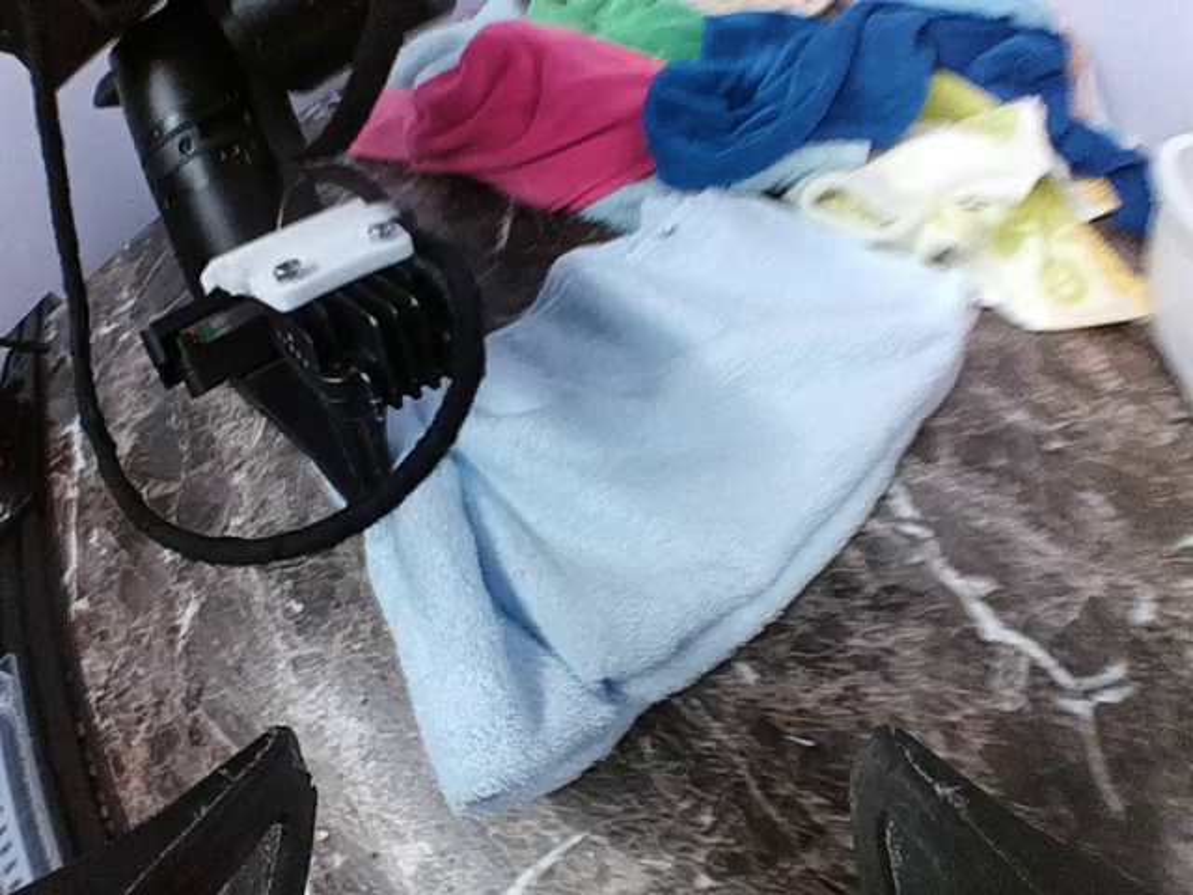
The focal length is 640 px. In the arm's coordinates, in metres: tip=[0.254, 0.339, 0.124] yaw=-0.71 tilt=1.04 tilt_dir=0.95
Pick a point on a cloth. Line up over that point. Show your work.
Cloth: pixel (711, 392)
Going straight down, the gripper lands at: (634, 797)
Error right in the picture ≈ 0.035 m
Error up in the picture ≈ 0.131 m
Picture right, in the arm's axes = (cos(yaw), sin(yaw)) = (cos(-0.71), sin(-0.71)) = (0.758, -0.652)
Picture up, in the arm's axes = (-sin(yaw), cos(yaw)) = (0.652, 0.758)
Move = error right · picture right + error up · picture up = 0.035 · (0.758, -0.652) + 0.131 · (0.652, 0.758) = (0.112, 0.076) m
Goal = tip + move = (0.254, 0.339) + (0.112, 0.076) = (0.366, 0.415) m
Distance to move = √(0.112² + 0.076²) = 0.135 m
Lined up before moving (within 0.02 m)? 0.135 ≥ 0.02, so no
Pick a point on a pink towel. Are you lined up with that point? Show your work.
Pink towel: pixel (535, 116)
Going straight down, the gripper lands at: (634, 797)
Error right in the picture ≈ -0.028 m
Error up in the picture ≈ 0.289 m
Picture right, in the arm's axes = (cos(yaw), sin(yaw)) = (cos(-0.71), sin(-0.71)) = (0.758, -0.652)
Picture up, in the arm's axes = (-sin(yaw), cos(yaw)) = (0.652, 0.758)
Move = error right · picture right + error up · picture up = -0.028 · (0.758, -0.652) + 0.289 · (0.652, 0.758) = (0.167, 0.237) m
Goal = tip + move = (0.254, 0.339) + (0.167, 0.237) = (0.421, 0.576) m
Distance to move = √(0.167² + 0.237²) = 0.290 m
Lined up (within 0.02 m)? 0.290 ≥ 0.02, so no
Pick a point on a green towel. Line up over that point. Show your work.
Green towel: pixel (664, 28)
Going straight down, the gripper lands at: (634, 797)
Error right in the picture ≈ 0.049 m
Error up in the picture ≈ 0.391 m
Picture right, in the arm's axes = (cos(yaw), sin(yaw)) = (cos(-0.71), sin(-0.71)) = (0.758, -0.652)
Picture up, in the arm's axes = (-sin(yaw), cos(yaw)) = (0.652, 0.758)
Move = error right · picture right + error up · picture up = 0.049 · (0.758, -0.652) + 0.391 · (0.652, 0.758) = (0.292, 0.264) m
Goal = tip + move = (0.254, 0.339) + (0.292, 0.264) = (0.546, 0.603) m
Distance to move = √(0.292² + 0.264²) = 0.394 m
Lined up before moving (within 0.02 m)? 0.394 ≥ 0.02, so no
